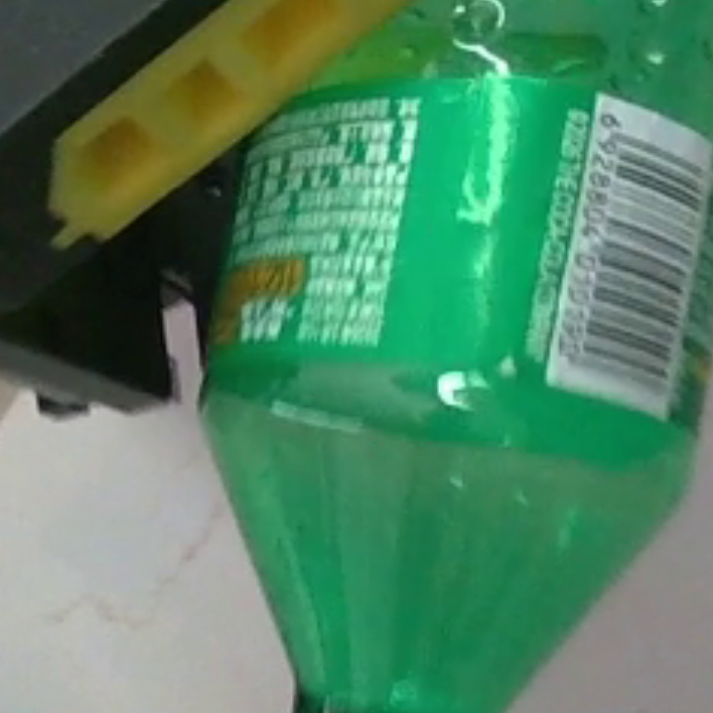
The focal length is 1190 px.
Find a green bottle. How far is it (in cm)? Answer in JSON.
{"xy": [466, 312], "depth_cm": 12.7}
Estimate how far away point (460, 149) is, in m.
0.128
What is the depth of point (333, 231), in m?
0.133
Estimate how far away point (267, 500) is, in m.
0.140
